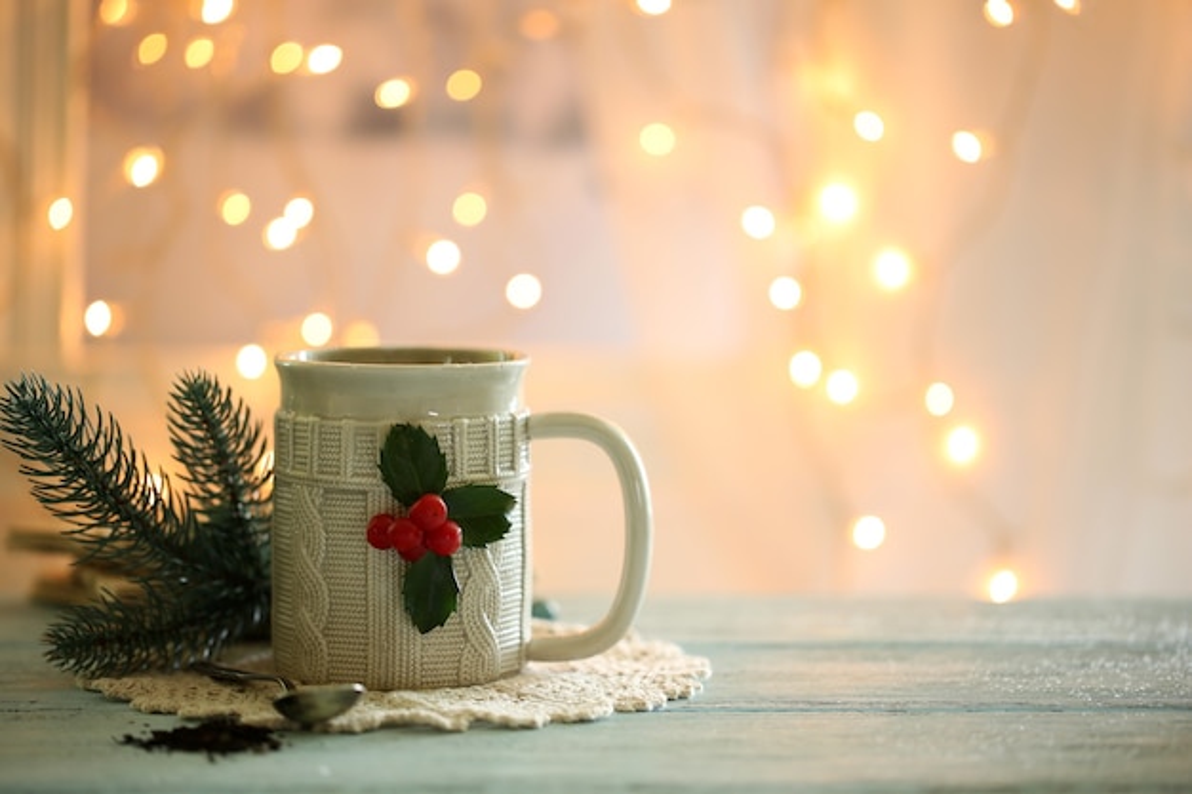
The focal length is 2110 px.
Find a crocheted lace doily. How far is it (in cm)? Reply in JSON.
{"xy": [448, 709], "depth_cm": 68.7}
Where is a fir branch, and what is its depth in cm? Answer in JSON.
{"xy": [223, 471], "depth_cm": 76.8}
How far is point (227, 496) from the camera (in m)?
0.770
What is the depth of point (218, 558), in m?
0.760
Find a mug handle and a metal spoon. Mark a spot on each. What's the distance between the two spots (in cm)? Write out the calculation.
Mug handle: at (631, 535), depth: about 73.2 cm
Metal spoon: at (294, 694), depth: about 67.5 cm
Offset across the image: about 11.8 cm
Depth offset = 73.2 - 67.5 = 5.7 cm
Straight-line distance = sqrt(offset across the image^2 + depth offset^2) = sqrt(11.8^2 + 5.7^2) = 13.1 cm
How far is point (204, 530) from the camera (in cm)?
76.4
